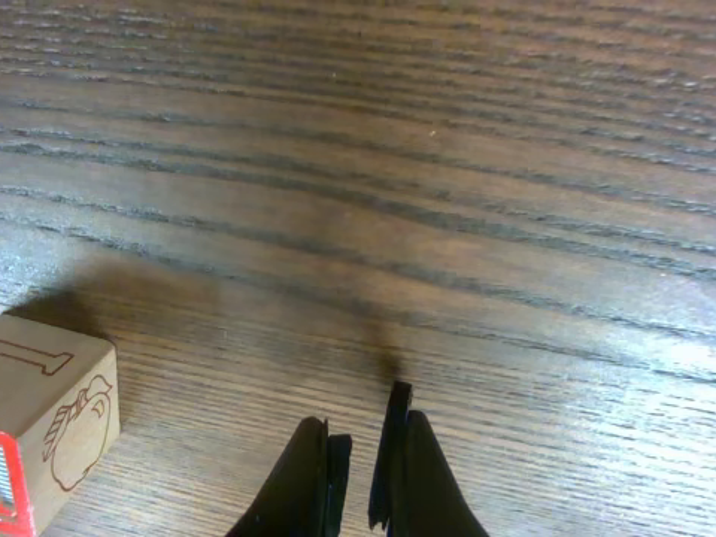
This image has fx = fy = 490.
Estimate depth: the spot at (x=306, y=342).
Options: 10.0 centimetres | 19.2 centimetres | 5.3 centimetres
10.0 centimetres
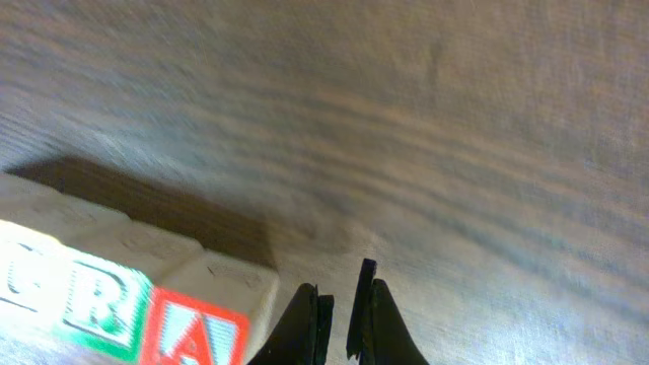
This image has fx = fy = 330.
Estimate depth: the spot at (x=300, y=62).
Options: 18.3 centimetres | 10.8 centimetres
10.8 centimetres
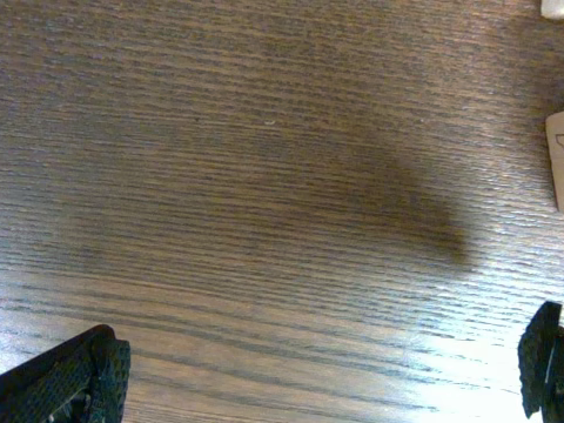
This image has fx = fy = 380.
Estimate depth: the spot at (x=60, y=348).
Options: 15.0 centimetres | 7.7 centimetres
7.7 centimetres
